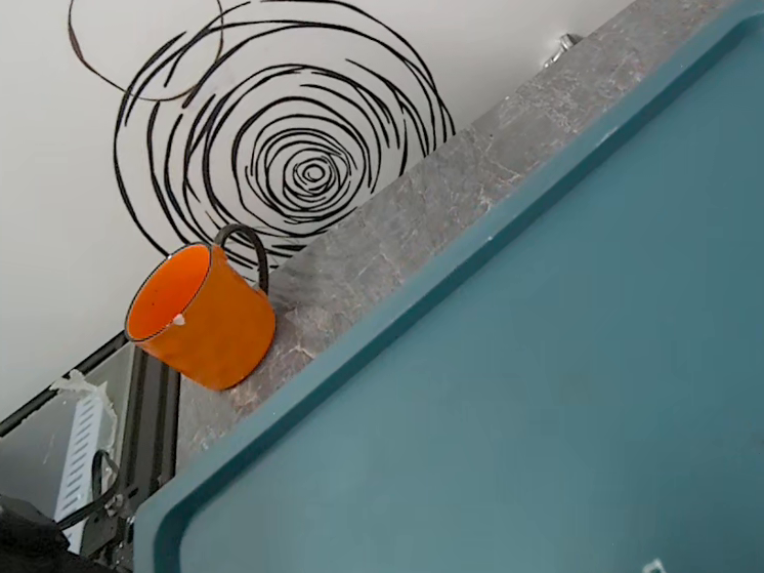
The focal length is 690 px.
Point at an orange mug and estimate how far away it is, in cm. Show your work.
Location: (203, 317)
Endpoints: (162, 262), (271, 345)
Apparent size = sqrt((271 - 162)^2 + (345 - 262)^2) = 137 px
Physical size: about 11.1 cm
Depth = focal length * physical size / apparent size = 690 * 11.1 / 137 = 55.9 cm
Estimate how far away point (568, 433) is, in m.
0.134
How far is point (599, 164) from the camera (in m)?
0.172
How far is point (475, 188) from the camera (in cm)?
56.5
